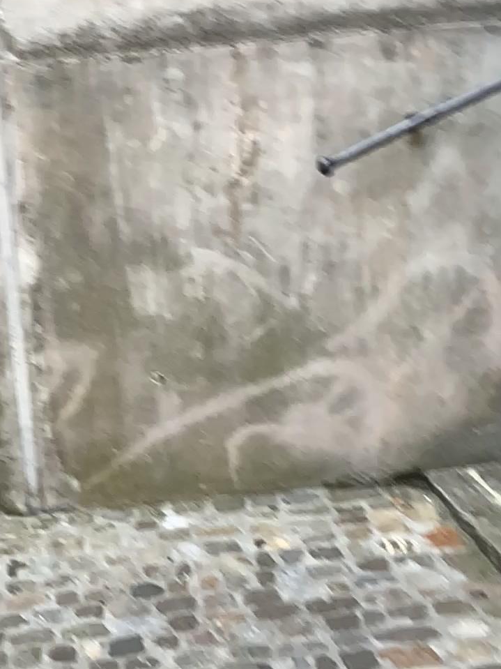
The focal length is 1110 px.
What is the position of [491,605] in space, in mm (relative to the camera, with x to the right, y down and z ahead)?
(552, 624, 2605)

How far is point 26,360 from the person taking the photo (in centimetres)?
315

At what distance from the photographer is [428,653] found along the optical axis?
95.6 inches

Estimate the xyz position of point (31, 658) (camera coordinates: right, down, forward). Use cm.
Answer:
(-48, 72, 244)

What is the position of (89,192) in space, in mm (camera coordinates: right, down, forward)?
(-454, -398, 3114)

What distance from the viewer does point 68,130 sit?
3.08 m

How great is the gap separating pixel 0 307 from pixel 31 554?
2.29 feet

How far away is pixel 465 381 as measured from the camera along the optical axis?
335 centimetres

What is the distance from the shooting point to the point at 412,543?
2.91 metres

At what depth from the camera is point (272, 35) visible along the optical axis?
10.3 ft

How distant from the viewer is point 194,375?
324 cm

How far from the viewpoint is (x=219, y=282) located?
3.21 meters

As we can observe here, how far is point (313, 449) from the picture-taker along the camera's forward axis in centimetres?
332
